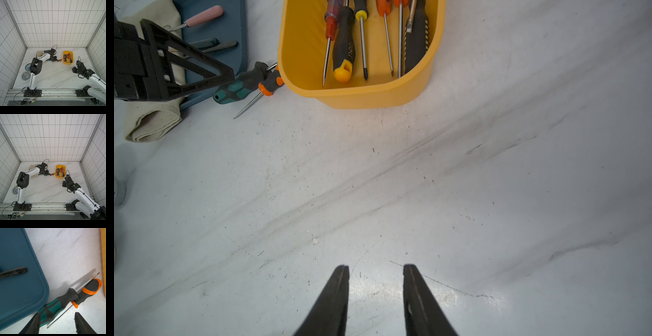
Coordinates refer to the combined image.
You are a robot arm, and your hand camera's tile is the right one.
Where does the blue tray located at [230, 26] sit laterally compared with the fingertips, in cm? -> 25.6 cm left
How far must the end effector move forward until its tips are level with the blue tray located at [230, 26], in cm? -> Approx. 33.3 cm
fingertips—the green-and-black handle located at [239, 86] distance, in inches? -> Approx. 12.3 in
